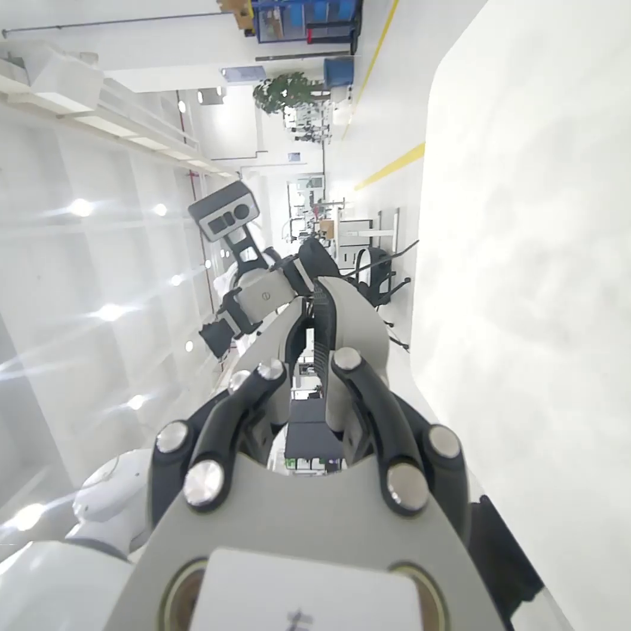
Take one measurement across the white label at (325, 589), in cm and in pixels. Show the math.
True span ≈ 3.8 cm
Edge pixels: (201, 589), (417, 589)
Span in the image = 417 − 201 = 216 px
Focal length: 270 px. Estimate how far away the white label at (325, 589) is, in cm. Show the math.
Distance = focal length × true span ÷ span in the image = 270 × 3.8 ÷ 216 = 4.8 cm
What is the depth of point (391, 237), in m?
2.978
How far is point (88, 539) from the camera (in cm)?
37.2
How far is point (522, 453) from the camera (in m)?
0.274
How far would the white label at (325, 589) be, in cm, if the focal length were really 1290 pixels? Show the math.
Distance = focal length × true span ÷ span in the image = 1290 × 3.8 ÷ 216 = 22.7 cm
